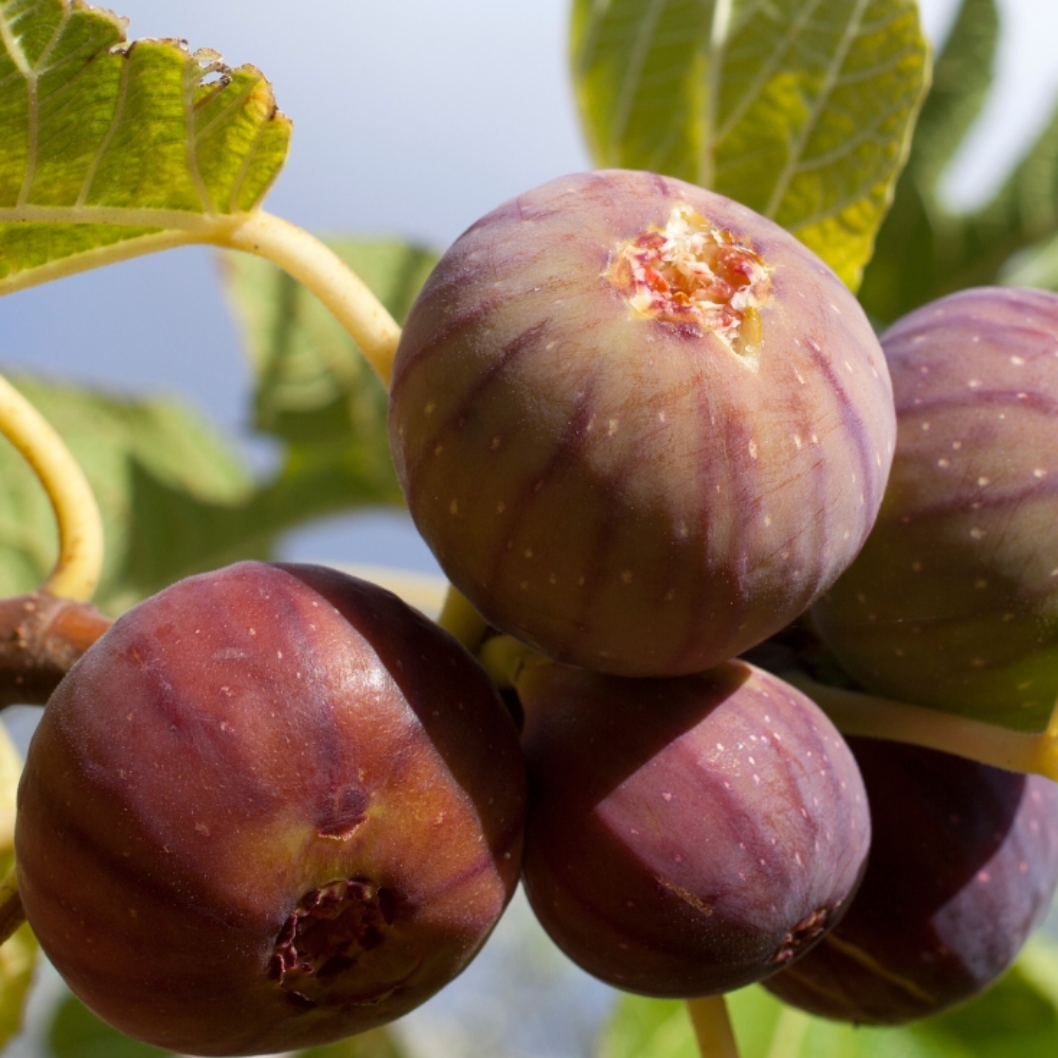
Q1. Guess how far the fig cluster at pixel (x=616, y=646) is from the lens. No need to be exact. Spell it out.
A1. Twenty-one centimetres.

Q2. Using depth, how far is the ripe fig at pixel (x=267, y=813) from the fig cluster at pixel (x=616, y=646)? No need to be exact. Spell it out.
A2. Four centimetres.

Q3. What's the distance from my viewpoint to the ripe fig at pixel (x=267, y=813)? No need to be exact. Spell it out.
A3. Twenty centimetres.

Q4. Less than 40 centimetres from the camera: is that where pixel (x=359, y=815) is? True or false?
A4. True.

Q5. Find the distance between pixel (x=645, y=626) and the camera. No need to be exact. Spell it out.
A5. Twenty-one centimetres.

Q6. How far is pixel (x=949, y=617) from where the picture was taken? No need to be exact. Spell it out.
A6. Twenty-four centimetres.

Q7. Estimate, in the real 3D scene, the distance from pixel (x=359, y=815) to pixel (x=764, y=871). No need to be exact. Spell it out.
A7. Four centimetres.

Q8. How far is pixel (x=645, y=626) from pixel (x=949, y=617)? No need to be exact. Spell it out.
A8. Five centimetres.

